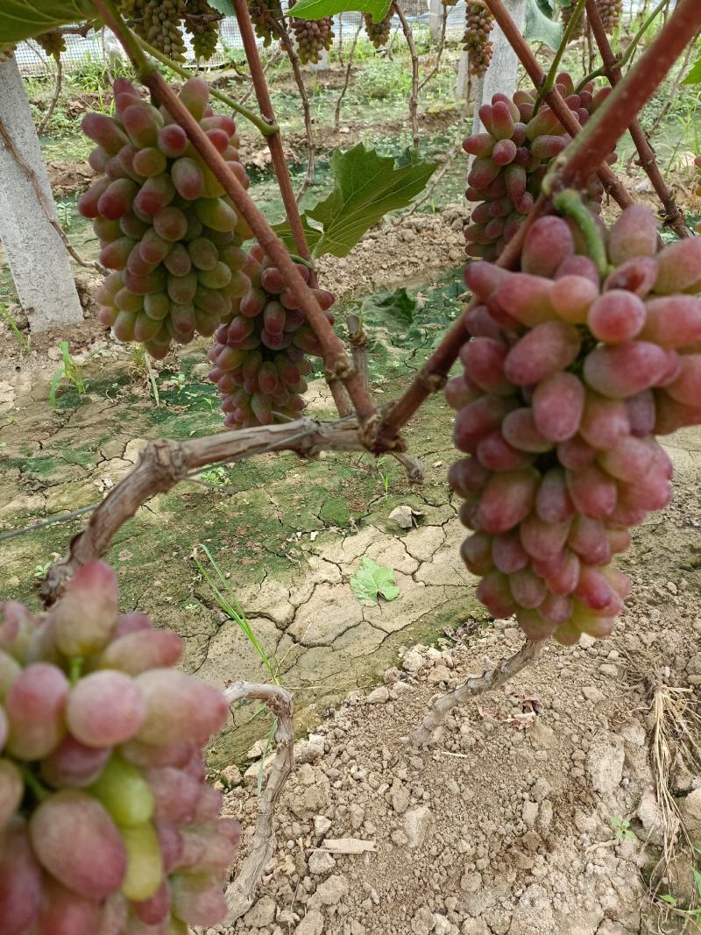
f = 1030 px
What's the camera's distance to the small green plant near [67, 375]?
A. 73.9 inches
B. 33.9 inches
A
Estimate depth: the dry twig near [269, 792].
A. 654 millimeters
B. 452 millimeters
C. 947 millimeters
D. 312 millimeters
C
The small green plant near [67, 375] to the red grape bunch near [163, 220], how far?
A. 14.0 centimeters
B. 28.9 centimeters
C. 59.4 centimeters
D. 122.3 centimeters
D
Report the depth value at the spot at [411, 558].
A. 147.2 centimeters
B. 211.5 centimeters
A
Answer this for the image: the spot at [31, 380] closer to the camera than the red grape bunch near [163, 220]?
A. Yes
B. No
B
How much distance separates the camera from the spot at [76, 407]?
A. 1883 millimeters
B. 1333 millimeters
A
